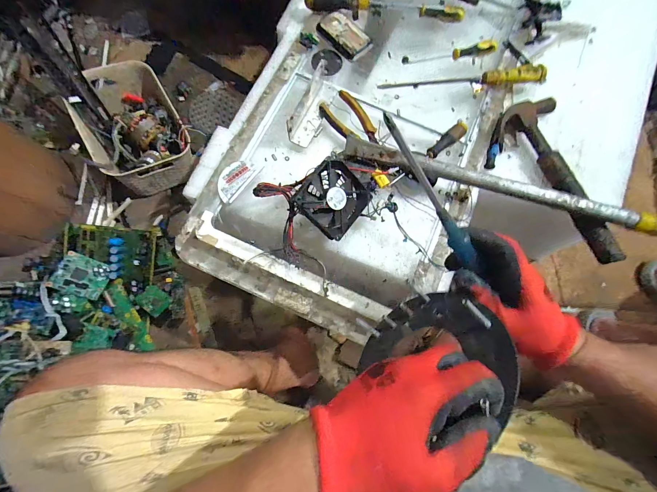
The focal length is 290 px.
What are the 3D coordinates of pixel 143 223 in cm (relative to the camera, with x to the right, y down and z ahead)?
(-47.8, -5.7, 73.8)

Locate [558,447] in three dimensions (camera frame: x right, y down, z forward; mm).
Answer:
(251, 220, 313)

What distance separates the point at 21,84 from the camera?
0.813 metres

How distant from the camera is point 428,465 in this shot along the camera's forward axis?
183 millimetres

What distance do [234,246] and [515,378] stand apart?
0.378m

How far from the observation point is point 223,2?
2.833 feet

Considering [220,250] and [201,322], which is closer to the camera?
[220,250]

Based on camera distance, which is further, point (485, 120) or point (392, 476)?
point (485, 120)

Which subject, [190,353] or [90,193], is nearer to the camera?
[190,353]

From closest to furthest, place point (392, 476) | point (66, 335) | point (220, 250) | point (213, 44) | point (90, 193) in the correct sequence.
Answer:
1. point (392, 476)
2. point (220, 250)
3. point (66, 335)
4. point (90, 193)
5. point (213, 44)

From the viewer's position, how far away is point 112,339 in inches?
25.34

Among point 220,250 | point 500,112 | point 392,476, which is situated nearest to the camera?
point 392,476

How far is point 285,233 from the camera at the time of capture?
439 mm

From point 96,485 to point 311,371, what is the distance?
445mm

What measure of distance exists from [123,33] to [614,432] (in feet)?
4.662

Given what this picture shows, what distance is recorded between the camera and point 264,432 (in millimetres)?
311

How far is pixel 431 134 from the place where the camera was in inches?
19.90

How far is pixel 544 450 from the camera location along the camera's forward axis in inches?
12.37

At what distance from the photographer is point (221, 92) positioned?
0.826 metres

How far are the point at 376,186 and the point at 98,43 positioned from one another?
102.5 centimetres

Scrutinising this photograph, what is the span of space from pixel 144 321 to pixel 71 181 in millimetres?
415

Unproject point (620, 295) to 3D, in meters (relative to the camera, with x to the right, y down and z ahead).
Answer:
(0.782, 0.133, 0.770)

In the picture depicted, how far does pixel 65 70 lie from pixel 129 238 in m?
0.394
